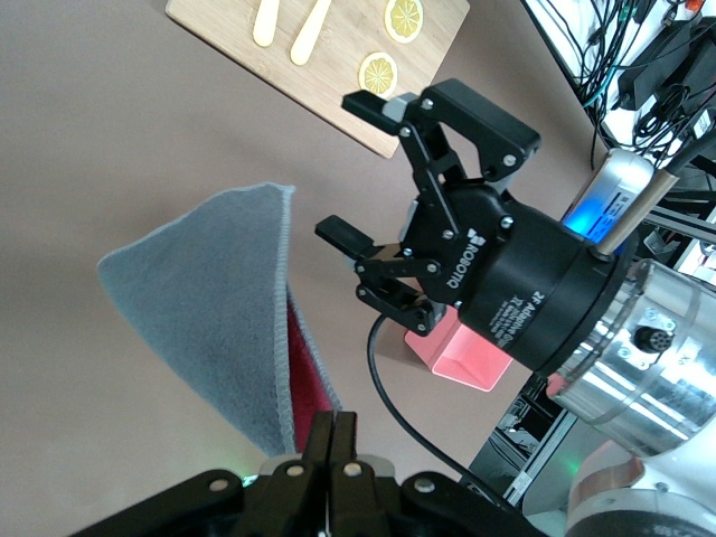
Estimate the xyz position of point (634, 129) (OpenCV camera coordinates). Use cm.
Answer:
(69.3, -36.6, 108.9)

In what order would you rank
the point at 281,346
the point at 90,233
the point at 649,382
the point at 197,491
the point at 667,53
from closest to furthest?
the point at 197,491 → the point at 281,346 → the point at 649,382 → the point at 90,233 → the point at 667,53

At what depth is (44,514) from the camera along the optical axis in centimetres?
61.3

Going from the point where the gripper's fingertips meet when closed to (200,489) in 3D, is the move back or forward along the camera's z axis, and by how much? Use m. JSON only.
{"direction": "back", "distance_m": 0.058}

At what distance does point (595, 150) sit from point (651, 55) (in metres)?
0.223

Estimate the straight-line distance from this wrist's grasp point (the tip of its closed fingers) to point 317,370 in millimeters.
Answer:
27

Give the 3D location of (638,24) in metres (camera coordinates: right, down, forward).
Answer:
(0.573, -0.516, 0.891)

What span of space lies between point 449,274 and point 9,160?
442 mm

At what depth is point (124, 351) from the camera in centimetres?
57.4

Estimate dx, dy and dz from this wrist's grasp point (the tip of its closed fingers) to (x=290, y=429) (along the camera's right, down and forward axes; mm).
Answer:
(-15, -6, -8)

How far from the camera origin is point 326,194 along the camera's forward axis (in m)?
0.642

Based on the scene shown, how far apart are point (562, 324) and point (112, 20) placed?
0.485 metres

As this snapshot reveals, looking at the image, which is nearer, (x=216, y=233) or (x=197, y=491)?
(x=197, y=491)

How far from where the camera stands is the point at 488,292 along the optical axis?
267mm

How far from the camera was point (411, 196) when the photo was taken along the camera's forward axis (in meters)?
0.738

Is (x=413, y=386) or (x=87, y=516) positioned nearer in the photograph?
(x=87, y=516)

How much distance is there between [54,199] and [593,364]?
0.522 meters

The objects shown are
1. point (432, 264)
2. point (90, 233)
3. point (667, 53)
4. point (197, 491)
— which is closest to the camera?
point (197, 491)

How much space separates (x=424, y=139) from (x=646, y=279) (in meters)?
0.153

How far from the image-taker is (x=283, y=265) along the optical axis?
0.632 feet

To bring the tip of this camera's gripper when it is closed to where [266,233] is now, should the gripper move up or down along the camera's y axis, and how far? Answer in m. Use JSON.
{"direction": "up", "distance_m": 0.082}

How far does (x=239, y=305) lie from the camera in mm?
198

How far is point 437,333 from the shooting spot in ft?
2.899

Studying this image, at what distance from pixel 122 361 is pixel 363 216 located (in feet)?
1.328

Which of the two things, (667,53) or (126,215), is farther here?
(667,53)

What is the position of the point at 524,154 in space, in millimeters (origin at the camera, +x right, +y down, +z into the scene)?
(90, -66, 240)

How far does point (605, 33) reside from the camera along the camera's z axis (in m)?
0.840
